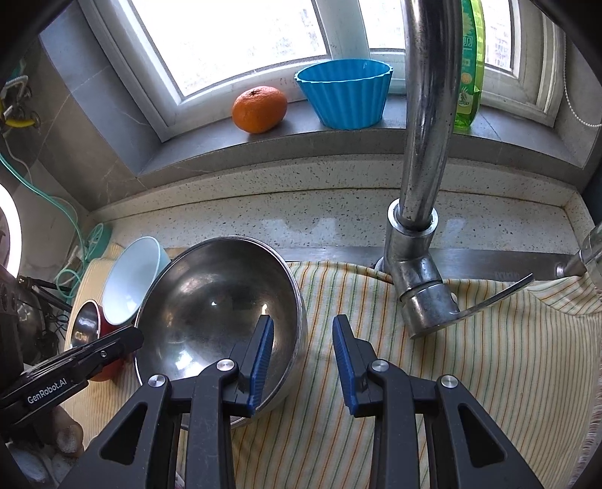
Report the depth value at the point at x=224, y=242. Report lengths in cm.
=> 17.7 centimetres
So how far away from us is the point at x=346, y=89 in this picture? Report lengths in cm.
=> 18.0 centimetres
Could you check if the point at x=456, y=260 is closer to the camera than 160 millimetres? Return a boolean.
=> false
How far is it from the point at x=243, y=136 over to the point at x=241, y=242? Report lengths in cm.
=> 20.0 centimetres
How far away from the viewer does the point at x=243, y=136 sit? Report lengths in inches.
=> 11.3 inches
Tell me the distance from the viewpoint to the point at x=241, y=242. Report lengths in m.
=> 0.172 metres
